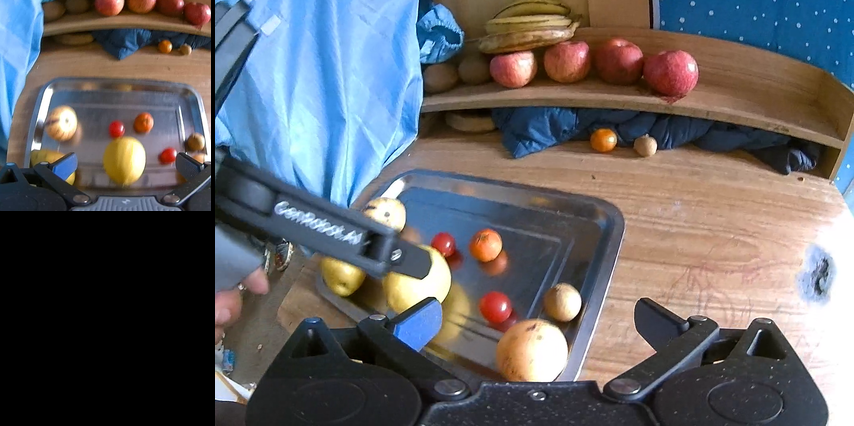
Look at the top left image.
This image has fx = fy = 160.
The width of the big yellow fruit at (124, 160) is 5.5 cm.
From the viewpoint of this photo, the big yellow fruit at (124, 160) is 18.1 cm away.
